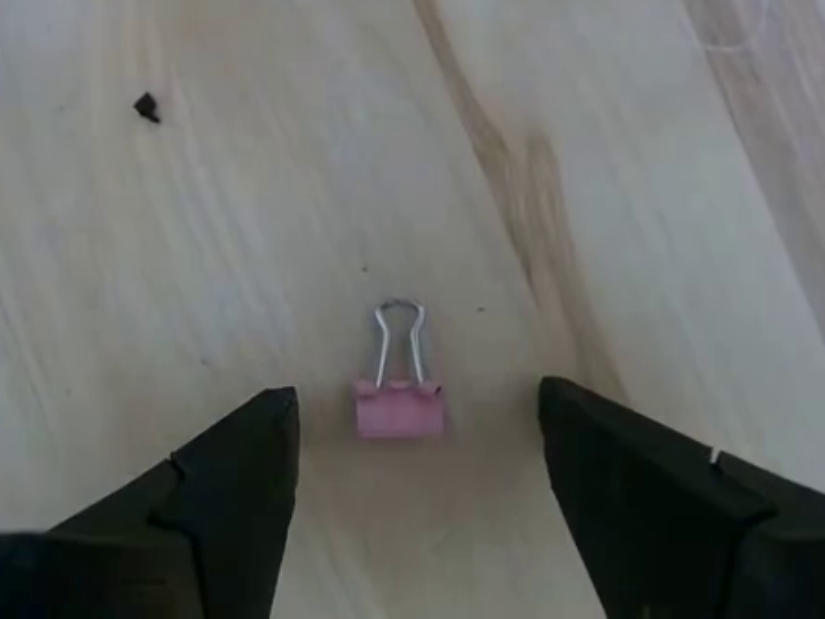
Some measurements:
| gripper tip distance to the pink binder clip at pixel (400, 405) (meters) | 0.008 |
